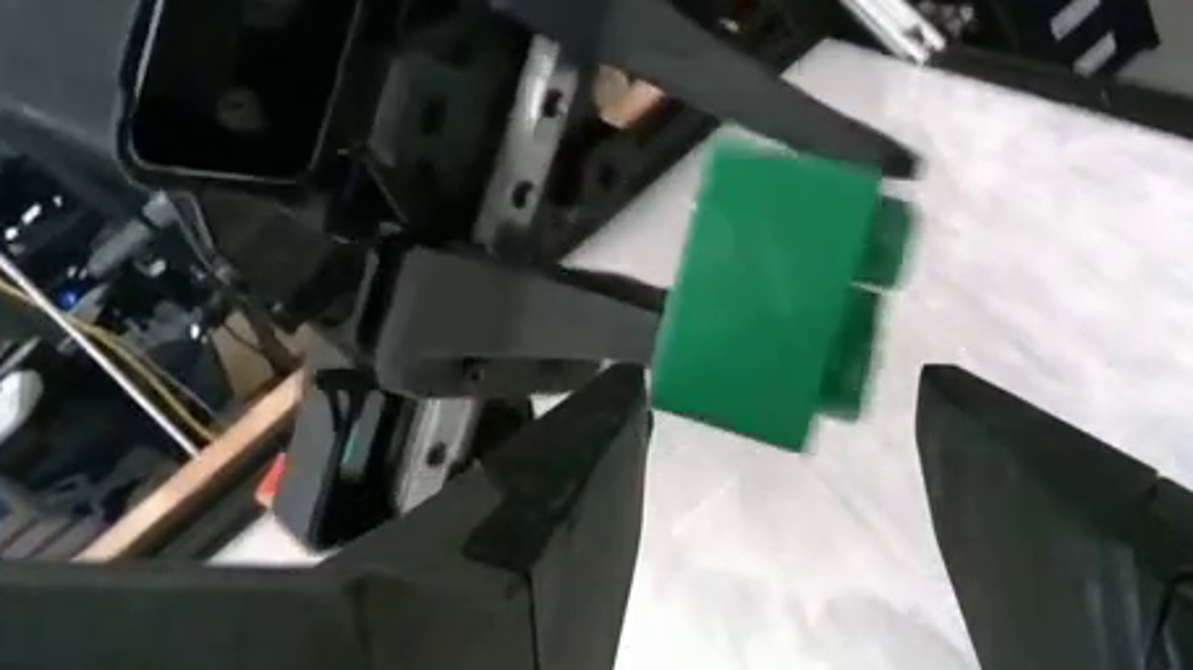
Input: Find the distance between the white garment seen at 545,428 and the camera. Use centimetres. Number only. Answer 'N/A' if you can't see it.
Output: N/A
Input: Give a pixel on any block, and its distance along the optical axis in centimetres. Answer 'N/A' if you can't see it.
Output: 767,294, 9.9 cm
